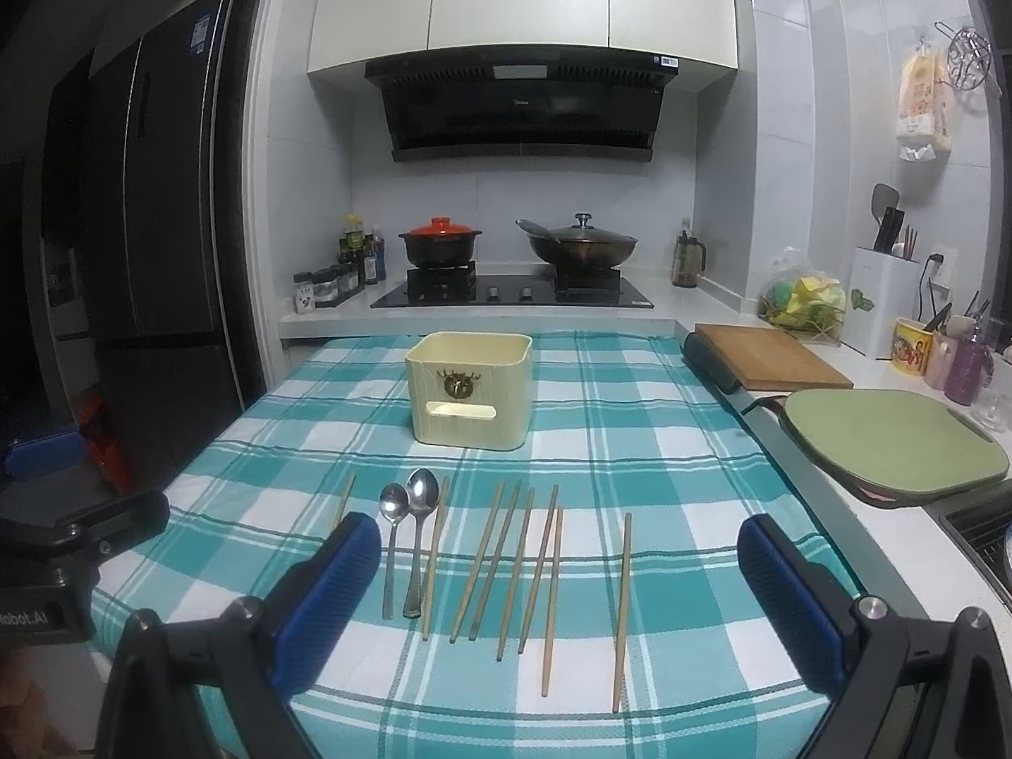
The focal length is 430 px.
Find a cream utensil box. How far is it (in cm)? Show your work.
Position in the image: (467, 380)
Edge pixels: (408, 388), (532, 393)
Apparent size = sqrt((532 - 408)^2 + (393 - 388)^2) = 124 px
Physical size ≈ 16.5 cm
Depth = focal length * physical size / apparent size = 430 * 16.5 / 124 = 57.2 cm
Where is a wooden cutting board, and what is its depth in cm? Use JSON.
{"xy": [766, 358], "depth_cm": 70.2}
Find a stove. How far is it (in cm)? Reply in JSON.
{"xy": [429, 285], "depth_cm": 118.6}
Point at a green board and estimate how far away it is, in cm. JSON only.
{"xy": [895, 444], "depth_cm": 43.8}
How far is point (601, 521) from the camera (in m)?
0.450
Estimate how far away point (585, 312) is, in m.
1.031
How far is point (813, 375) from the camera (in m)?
0.634
